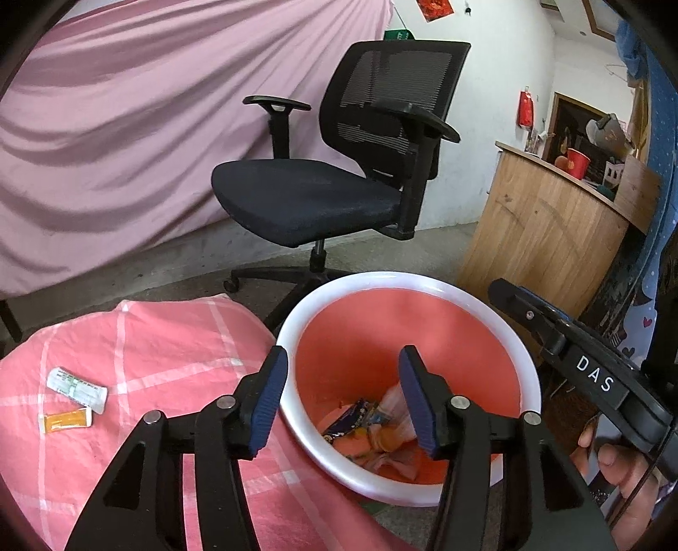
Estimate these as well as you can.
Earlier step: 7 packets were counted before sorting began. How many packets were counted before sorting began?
7 packets

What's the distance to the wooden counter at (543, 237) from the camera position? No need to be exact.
Roughly 50 cm.

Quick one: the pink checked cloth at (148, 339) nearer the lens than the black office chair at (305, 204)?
Yes.

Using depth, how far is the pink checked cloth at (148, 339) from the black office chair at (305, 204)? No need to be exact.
Roughly 33 cm.

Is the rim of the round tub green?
No, the rim is white.

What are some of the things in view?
An office chair, a tub, a pink checked cloth, small packets, a wooden counter and a gripper.

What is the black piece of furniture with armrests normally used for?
Sitting on, often at a desk.

